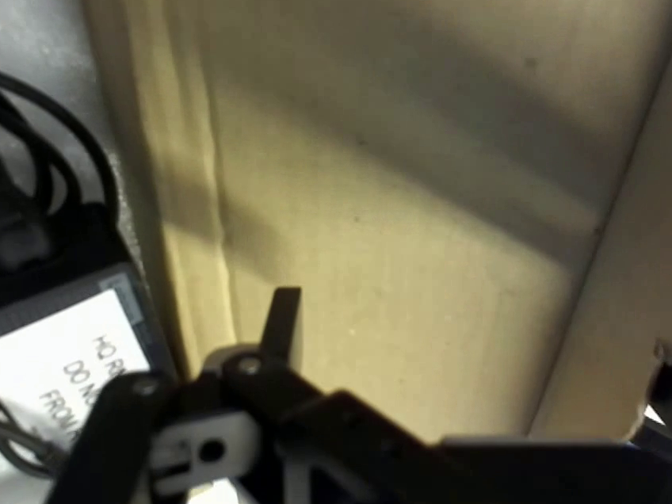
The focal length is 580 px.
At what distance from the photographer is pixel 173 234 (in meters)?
0.17

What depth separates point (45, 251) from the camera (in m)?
0.16

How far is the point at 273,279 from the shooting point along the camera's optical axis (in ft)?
0.59

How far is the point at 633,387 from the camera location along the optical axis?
0.15 metres

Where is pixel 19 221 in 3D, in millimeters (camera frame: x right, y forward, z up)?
(-81, 151, 8)

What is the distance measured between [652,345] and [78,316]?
14.7cm

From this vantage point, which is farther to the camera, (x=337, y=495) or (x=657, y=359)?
(x=657, y=359)

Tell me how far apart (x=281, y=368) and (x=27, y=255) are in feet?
0.27

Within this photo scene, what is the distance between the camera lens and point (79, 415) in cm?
17.8

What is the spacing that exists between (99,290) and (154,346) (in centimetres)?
2.8

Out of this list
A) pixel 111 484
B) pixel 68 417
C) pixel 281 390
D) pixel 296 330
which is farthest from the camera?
pixel 68 417

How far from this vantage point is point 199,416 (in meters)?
0.11

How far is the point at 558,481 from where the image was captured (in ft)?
0.29

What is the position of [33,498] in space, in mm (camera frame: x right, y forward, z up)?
(-128, 251, -105)

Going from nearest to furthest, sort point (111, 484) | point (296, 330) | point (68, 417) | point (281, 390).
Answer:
point (111, 484)
point (281, 390)
point (296, 330)
point (68, 417)

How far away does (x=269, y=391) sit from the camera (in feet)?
0.35

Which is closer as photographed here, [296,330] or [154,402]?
[154,402]

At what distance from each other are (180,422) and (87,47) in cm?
11.7

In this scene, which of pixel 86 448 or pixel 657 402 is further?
pixel 657 402

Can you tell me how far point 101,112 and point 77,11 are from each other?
29mm

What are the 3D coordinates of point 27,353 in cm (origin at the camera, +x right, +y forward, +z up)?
(-8.2, 15.6, -2.7)

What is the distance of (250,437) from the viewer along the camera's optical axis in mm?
115
